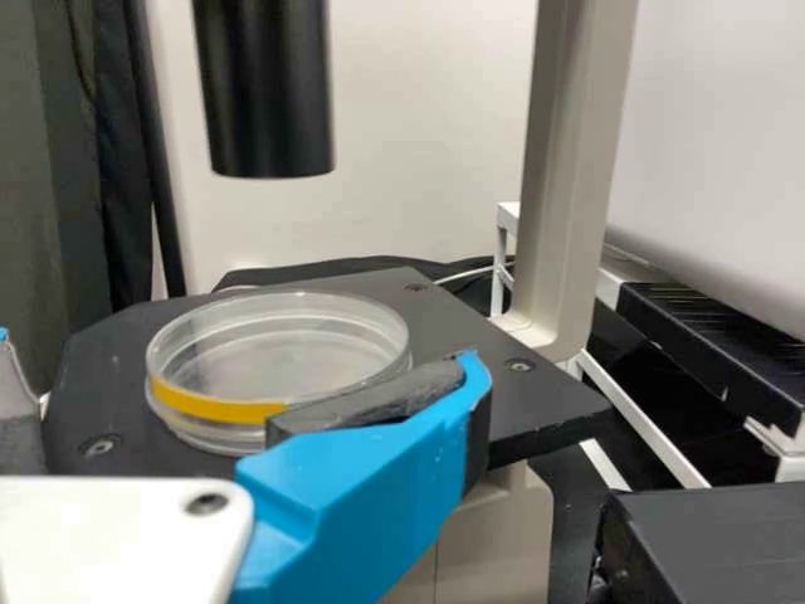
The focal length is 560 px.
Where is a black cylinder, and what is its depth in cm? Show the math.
Position in the image: (264, 53)
Endpoints: (204, 90), (328, 84)
Size in the image = sqrt((328 - 204)**2 + (90 - 84)**2) = 124 px
True size ~ 4.0 cm
Depth = focal length * true size / size in the image = 560 * 4.0 / 124 = 18.1 cm
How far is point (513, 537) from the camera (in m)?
0.252
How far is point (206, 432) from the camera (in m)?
0.170
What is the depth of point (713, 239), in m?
0.315
